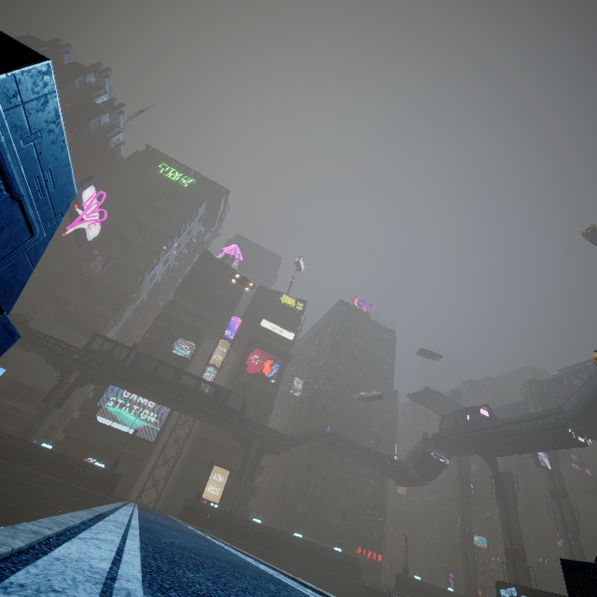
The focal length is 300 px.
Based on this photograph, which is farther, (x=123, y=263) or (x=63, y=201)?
(x=123, y=263)

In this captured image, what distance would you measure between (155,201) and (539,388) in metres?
87.9

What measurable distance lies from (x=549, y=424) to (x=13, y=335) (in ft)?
141

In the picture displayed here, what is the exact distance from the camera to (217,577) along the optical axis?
11.4 feet

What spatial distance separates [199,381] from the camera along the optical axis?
41.6 m

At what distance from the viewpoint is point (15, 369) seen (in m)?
45.4

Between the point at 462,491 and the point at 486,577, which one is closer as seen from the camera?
the point at 462,491

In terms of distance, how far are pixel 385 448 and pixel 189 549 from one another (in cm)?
6391

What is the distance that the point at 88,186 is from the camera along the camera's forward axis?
51.8 metres

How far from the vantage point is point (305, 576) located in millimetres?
34781

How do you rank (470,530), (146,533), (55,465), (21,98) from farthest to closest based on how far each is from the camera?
(470,530)
(55,465)
(146,533)
(21,98)

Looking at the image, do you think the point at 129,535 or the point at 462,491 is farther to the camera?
the point at 462,491

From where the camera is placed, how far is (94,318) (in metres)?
54.4

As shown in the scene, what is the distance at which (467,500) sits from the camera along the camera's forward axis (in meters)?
52.3

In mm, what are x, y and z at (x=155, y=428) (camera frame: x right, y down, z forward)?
(-21601, 19631, 45031)

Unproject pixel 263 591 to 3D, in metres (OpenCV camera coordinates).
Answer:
(-0.42, 3.54, 3.60)

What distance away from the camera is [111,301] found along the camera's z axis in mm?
57156

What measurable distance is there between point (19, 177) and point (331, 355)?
64.8 m

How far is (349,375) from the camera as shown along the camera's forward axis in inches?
2539

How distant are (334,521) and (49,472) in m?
40.2

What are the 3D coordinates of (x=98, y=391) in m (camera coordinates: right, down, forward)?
(-29.98, 13.90, 44.72)

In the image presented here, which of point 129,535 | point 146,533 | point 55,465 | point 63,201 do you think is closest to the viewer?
point 63,201

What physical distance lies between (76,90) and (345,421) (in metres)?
106
